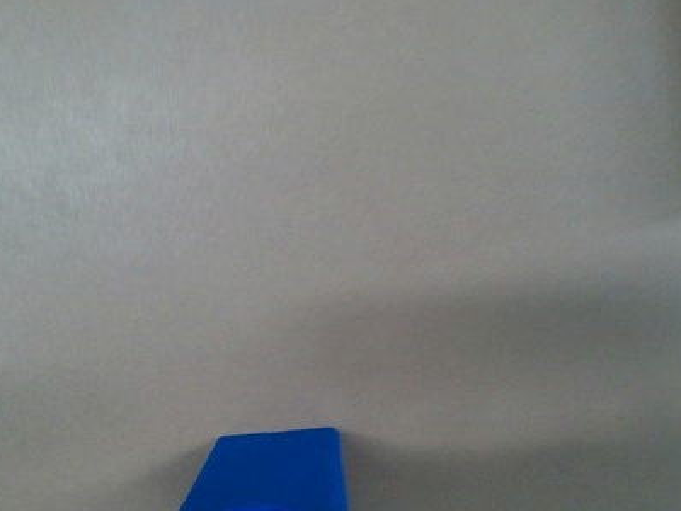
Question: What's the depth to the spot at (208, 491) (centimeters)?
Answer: 18.1 cm

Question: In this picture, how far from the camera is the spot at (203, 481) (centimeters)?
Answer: 18.9 cm

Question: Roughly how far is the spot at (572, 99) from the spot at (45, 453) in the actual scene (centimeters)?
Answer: 22.4 cm

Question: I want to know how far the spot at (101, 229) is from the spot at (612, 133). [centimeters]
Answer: 17.7 cm

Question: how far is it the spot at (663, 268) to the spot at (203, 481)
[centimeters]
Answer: 16.6 cm

